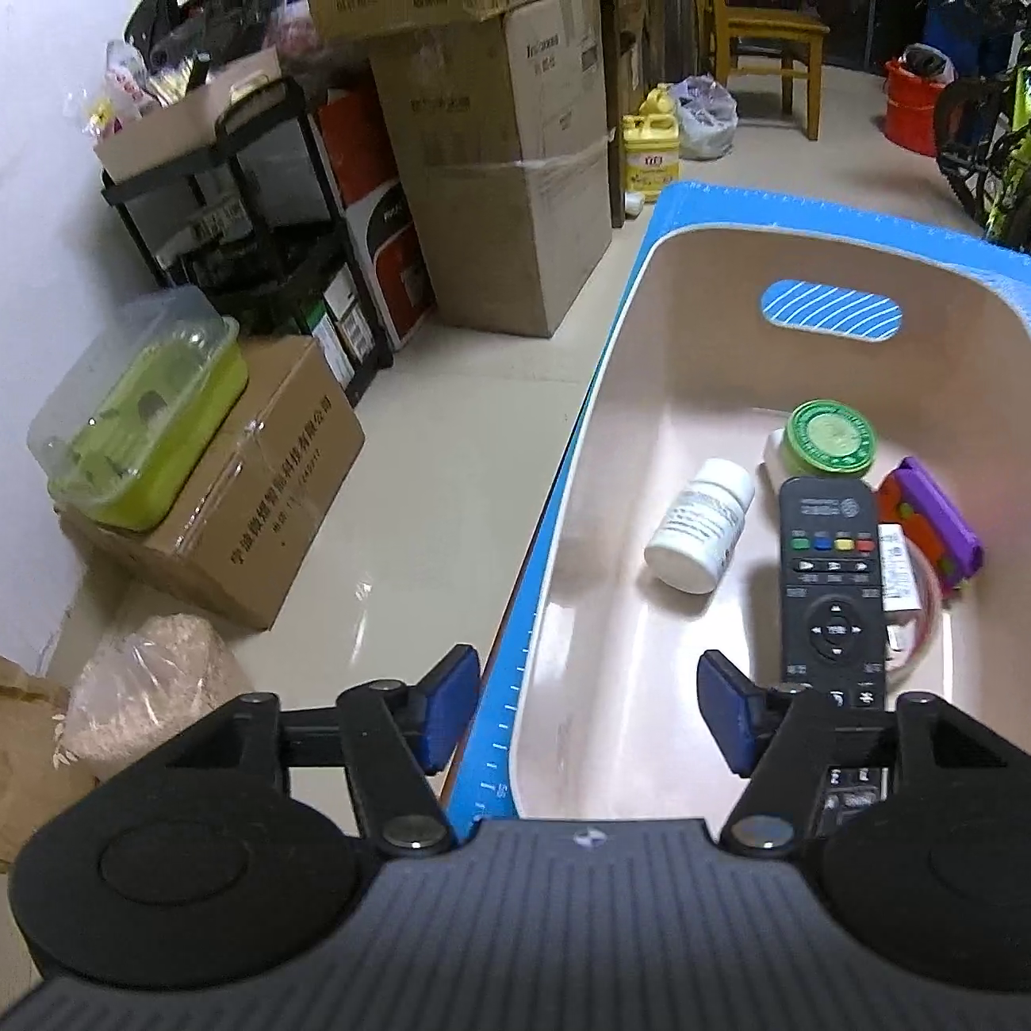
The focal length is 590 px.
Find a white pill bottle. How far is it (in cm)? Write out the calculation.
Position in the image: (701, 523)
Edges: (671, 587), (733, 463)
Apparent size = sqrt((733 - 671)**2 + (587 - 463)**2) = 139 px
Real size ~ 6.9 cm
Distance = focal length * real size / apparent size = 590 * 6.9 / 139 = 29.3 cm
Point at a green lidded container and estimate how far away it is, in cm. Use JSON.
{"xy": [142, 420], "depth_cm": 60.1}
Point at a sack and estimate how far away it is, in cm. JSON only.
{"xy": [146, 694], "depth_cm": 55.2}
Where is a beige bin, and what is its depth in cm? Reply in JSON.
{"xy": [1010, 333], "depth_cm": 23.2}
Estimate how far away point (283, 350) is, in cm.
77.2
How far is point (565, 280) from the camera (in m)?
1.049
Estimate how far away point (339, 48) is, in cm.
64.2
